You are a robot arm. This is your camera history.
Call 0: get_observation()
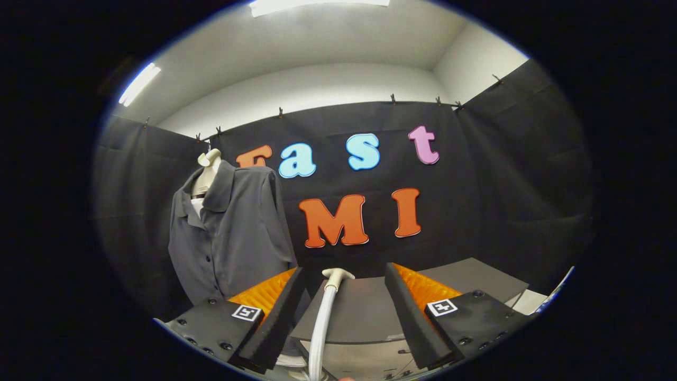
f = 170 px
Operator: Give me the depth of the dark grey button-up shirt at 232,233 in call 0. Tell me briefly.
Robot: 32.0 cm from the camera.
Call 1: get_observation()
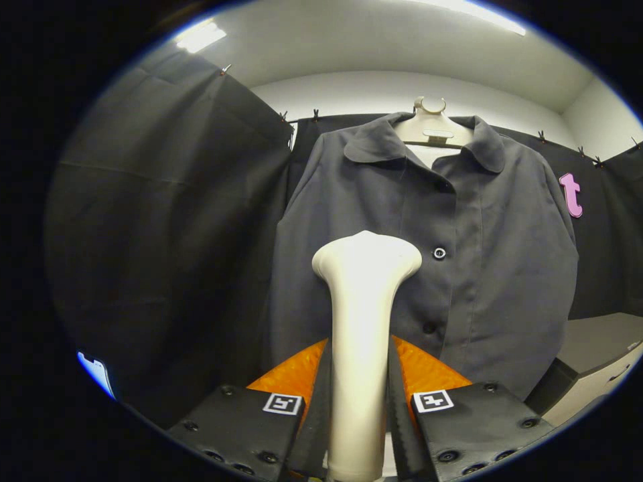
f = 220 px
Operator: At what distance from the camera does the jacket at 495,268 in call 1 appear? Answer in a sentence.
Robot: The depth is 20.0 cm.
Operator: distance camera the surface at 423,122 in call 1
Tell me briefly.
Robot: 31.8 cm from the camera.
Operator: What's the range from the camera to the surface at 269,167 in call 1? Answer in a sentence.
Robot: That's 111.1 cm.
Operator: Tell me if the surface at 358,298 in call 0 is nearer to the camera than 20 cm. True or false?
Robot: False
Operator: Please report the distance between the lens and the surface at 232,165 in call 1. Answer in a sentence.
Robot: Its depth is about 83.9 cm.
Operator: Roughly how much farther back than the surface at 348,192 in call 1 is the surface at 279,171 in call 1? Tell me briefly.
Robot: About 91.6 cm.
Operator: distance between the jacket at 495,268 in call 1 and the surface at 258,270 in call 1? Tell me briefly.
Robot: roughly 95.2 cm
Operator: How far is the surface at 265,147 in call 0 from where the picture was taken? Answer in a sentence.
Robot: It's roughly 113.4 cm from the lens.
